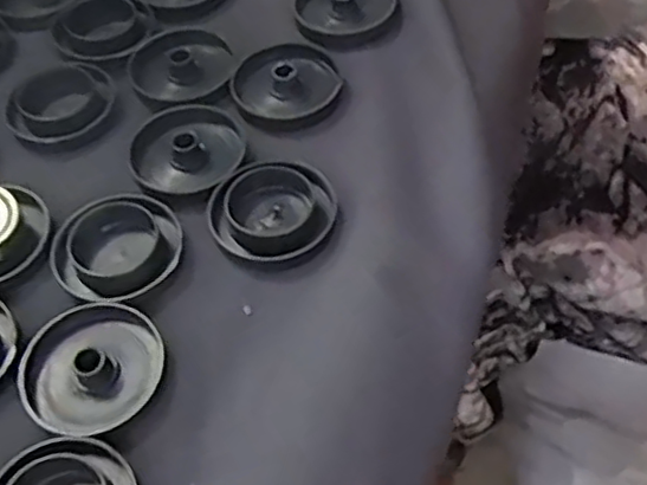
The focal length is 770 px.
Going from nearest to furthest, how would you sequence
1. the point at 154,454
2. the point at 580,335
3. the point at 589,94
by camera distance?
the point at 154,454, the point at 589,94, the point at 580,335

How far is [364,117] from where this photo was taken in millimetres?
227

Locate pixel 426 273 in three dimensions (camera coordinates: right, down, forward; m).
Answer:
(0.025, 0.008, 0.190)

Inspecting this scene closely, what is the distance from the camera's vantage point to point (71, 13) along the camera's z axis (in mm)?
252

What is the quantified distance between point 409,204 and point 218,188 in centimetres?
5.1

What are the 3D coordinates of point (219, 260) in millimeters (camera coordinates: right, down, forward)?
(-27, 5, 197)

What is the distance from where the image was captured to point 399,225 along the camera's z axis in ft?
0.662

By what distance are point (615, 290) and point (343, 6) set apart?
194mm

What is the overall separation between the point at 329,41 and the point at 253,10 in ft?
0.107

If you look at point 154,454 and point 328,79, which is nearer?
point 154,454

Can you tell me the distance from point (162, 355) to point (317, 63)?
105 mm

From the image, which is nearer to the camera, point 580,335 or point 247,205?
point 247,205

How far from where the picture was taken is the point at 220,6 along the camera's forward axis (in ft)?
0.852

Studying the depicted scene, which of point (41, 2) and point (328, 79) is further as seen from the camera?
point (41, 2)

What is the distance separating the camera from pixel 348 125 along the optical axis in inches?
8.90

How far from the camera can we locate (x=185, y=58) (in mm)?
237

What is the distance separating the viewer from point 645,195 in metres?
0.328

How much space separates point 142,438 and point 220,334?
0.031 m

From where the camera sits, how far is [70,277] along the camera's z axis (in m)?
0.194

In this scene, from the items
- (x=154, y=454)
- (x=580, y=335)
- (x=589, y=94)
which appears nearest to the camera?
(x=154, y=454)

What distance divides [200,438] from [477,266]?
0.260 feet

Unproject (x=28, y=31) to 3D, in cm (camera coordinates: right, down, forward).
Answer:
(-9.9, -7.1, 25.7)

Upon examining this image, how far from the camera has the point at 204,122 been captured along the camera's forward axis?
22.5cm
